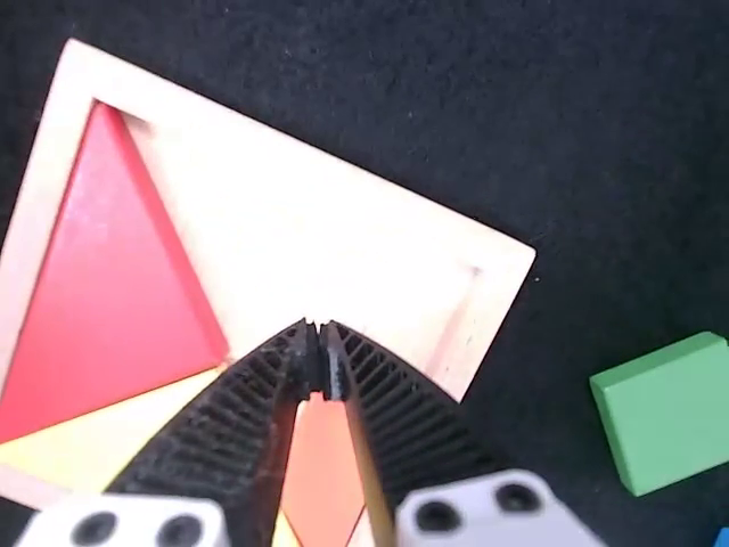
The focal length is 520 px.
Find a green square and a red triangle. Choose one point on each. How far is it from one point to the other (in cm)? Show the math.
Green square: pixel (662, 401), depth ≈ 13.7 cm
Red triangle: pixel (120, 325), depth ≈ 13.4 cm
Offset across the image ≈ 14.3 cm
Depth offset = 13.7 - 13.4 = 0.3 cm
Total distance = √(offset across the image² + depth offset²) = √(14.3² + 0.3²) = 14.3 cm
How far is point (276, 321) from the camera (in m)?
0.140
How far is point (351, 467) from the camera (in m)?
0.143
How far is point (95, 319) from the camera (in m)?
0.134
